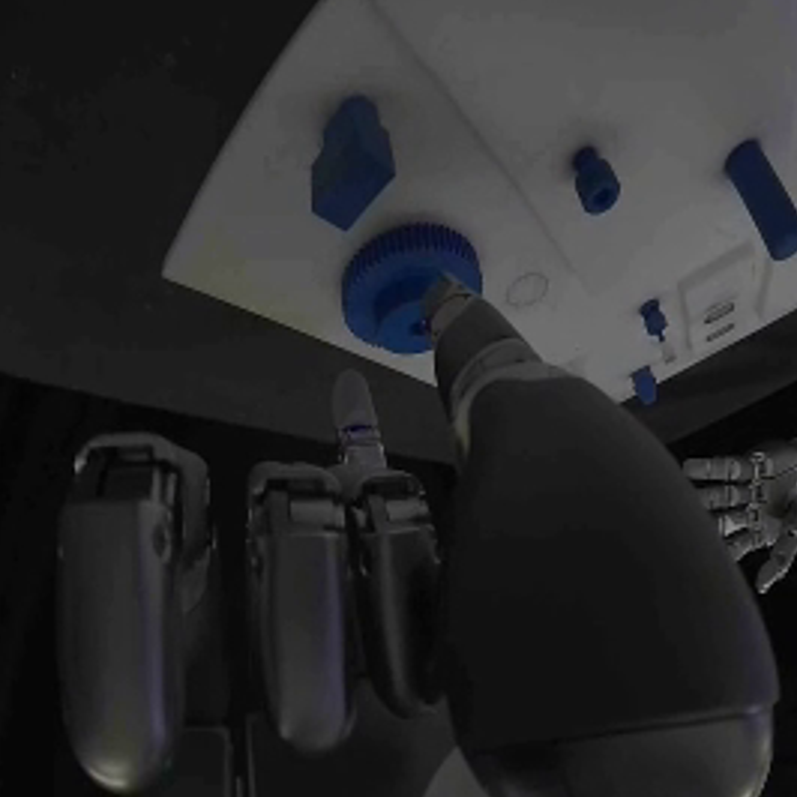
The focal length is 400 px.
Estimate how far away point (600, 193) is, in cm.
11.5
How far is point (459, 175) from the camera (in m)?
0.131
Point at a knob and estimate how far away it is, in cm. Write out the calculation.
Location: (411, 280)
Endpoints: (361, 336), (455, 231)
Size in pixels = sqrt((455 - 361)^2 + (336 - 231)^2) = 141 px
Real size ≈ 5.2 cm
Distance from the camera = focal length * real size / size in pixels = 400 * 5.2 / 141 = 14.8 cm
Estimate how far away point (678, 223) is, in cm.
15.2
